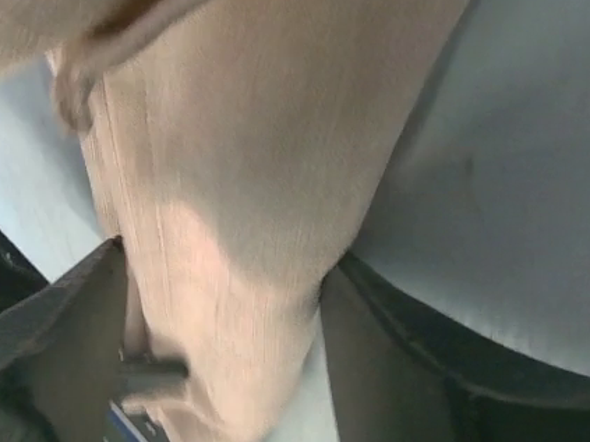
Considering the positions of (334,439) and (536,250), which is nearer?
(536,250)

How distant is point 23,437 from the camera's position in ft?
0.224

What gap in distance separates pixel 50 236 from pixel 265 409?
19.4 centimetres

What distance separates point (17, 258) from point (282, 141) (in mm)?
356

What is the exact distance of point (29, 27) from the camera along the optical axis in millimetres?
90

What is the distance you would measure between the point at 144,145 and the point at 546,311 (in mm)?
93

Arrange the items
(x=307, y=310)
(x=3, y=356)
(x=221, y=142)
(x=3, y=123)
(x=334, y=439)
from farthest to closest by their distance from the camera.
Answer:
(x=3, y=123) > (x=334, y=439) > (x=307, y=310) > (x=221, y=142) > (x=3, y=356)

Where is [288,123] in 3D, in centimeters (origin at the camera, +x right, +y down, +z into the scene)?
(-0.2, -1.8, 11.2)

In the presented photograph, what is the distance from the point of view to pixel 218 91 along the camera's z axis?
115mm

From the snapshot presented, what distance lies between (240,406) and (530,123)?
12.5 centimetres

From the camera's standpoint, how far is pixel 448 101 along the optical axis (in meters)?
0.108

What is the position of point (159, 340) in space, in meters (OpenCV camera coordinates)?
(-0.049, 0.042, 0.213)

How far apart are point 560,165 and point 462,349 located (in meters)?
0.036

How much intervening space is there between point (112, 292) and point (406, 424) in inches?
2.57

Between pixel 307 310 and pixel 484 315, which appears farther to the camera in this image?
pixel 307 310

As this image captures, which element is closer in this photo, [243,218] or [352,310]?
[352,310]

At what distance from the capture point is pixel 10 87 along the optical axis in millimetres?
258

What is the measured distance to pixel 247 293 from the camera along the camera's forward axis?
0.146m

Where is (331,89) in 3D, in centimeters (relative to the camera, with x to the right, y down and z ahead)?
(0.6, -2.3, 10.5)

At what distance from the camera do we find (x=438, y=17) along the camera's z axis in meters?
0.094

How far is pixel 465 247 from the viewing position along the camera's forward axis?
123 mm

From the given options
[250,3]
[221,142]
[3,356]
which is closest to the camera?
[3,356]

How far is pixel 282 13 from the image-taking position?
0.099m
